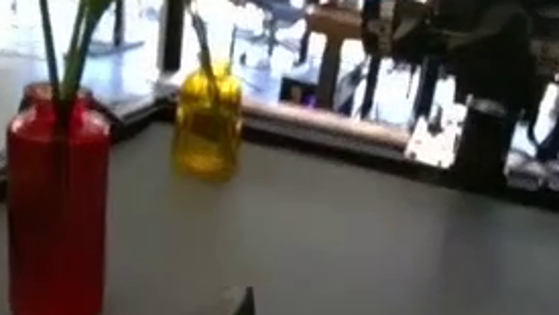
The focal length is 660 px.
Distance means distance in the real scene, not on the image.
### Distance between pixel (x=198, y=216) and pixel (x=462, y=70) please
9.6 inches

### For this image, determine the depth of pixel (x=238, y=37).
165.9 inches

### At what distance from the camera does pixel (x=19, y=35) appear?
176.8 inches

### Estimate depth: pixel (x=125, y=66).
157.8 inches

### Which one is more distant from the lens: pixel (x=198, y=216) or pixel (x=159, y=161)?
pixel (x=159, y=161)

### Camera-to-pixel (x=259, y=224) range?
21.6 inches

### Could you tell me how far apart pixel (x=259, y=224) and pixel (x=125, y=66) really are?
142.2 inches

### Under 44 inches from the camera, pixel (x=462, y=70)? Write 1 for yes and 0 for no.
1

